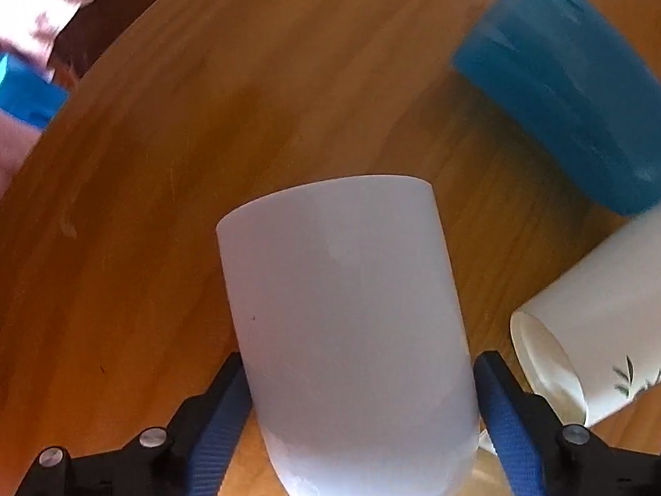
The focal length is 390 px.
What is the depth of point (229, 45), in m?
0.15
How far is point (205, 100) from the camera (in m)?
0.14
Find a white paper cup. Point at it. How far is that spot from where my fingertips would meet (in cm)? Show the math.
Where the fingertips would meet: pixel (369, 362), depth ≈ 12.9 cm
White paper cup: pixel (337, 273), depth ≈ 8.7 cm
Ahead = object depth - fingertip depth = 8.7 - 12.9 = -4.2 cm
Right of the fingertips ≈ -0.8 cm
Down from the fingertips ≈ -3.2 cm
Distance = sqrt(ahead^2 + right^2 + down^2) = sqrt((-4.2)^2 + (-0.8)^2 + (-3.2)^2) = 5.3 cm
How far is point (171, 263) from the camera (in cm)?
13.6
